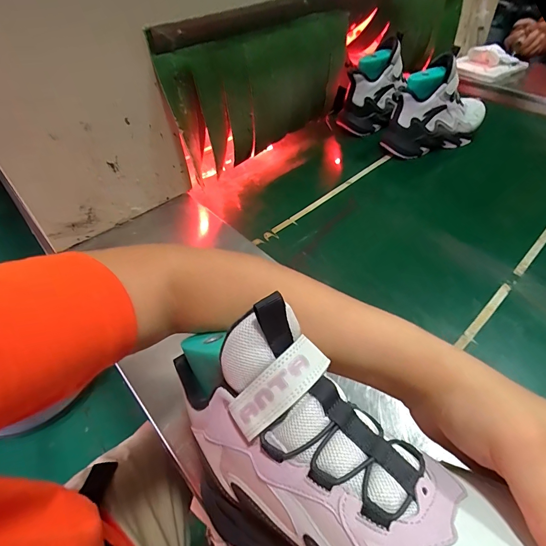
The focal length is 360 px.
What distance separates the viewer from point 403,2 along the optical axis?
730 mm

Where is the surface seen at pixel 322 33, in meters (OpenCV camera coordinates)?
(0.085, -0.417, 0.626)

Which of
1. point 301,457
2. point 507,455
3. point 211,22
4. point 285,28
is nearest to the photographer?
point 507,455

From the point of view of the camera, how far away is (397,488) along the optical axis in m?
0.168

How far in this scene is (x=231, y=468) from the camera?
21.7 centimetres

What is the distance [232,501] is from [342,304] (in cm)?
14.7

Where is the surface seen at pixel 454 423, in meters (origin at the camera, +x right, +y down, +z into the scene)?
(0.091, 0.075, 0.180)

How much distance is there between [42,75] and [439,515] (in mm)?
429

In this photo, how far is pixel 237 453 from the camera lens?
20.5cm

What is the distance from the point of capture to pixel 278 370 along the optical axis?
18.7cm

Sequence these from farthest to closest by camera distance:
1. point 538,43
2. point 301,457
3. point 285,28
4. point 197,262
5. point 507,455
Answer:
point 538,43 > point 285,28 > point 197,262 > point 301,457 > point 507,455

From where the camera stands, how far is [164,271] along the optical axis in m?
0.240

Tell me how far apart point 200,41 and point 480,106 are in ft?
1.931

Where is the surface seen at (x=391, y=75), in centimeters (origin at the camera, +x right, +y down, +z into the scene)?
(24.5, -40.8, 74.3)

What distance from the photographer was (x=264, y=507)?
0.660 feet

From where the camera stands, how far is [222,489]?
233 millimetres

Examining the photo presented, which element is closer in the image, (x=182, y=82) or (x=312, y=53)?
(x=182, y=82)

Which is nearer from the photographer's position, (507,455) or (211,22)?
(507,455)

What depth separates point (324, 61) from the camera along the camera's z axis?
669mm

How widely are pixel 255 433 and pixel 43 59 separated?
12.38 inches

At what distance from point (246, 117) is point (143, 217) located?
246mm

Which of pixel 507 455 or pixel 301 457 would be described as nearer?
pixel 507 455

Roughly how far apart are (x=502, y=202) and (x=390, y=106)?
1.217 ft
